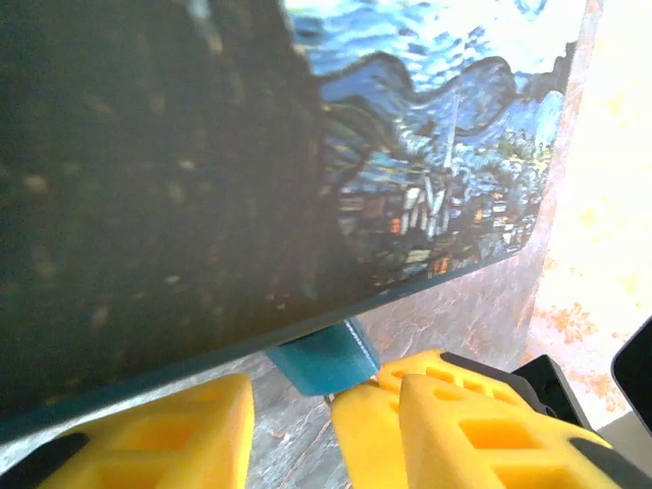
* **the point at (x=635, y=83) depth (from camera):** 48 centimeters
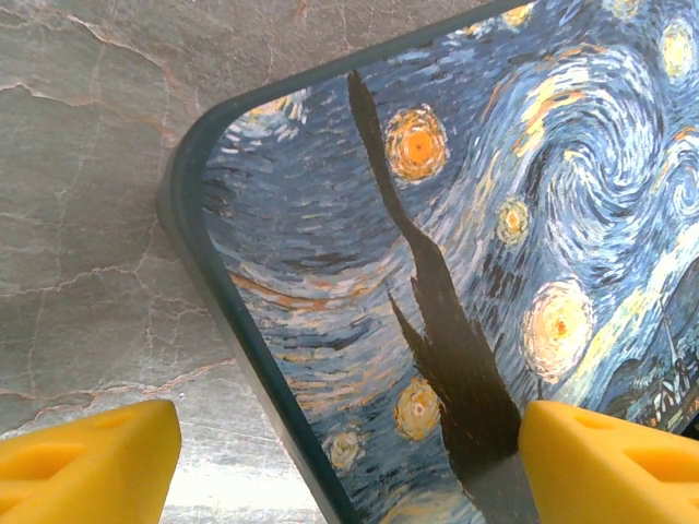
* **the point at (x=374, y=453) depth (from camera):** 7 centimeters
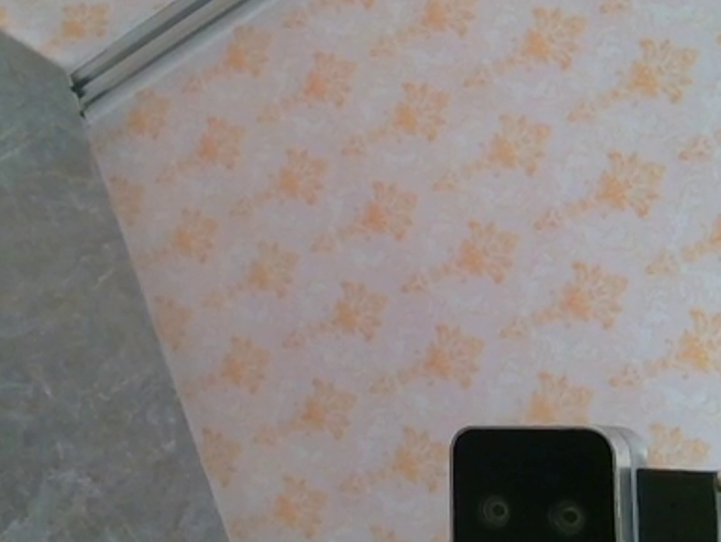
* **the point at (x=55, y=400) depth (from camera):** 47 centimeters
